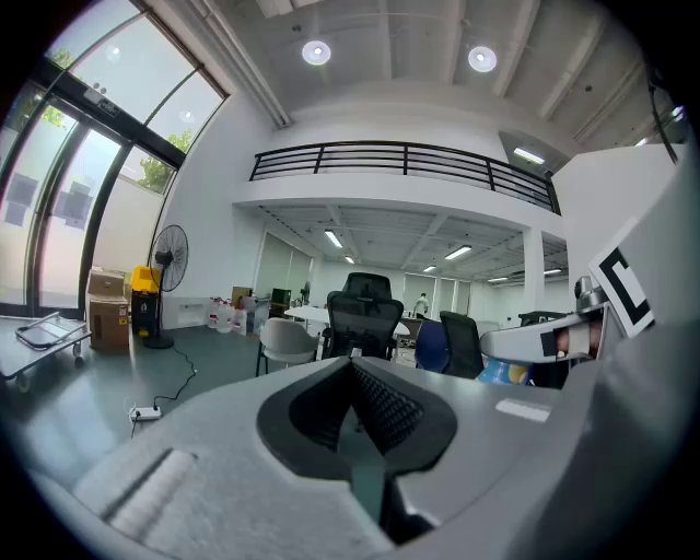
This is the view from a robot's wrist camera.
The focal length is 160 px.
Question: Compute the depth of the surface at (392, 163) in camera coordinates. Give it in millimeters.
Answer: 2447 mm.

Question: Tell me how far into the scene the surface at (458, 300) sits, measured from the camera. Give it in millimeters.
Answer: 5208 mm.

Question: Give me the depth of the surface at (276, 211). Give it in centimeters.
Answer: 376.0 cm.

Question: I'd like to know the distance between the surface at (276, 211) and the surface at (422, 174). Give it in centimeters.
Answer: 333.8 cm.

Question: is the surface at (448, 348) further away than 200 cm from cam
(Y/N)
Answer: N.

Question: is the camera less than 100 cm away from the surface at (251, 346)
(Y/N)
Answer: N.

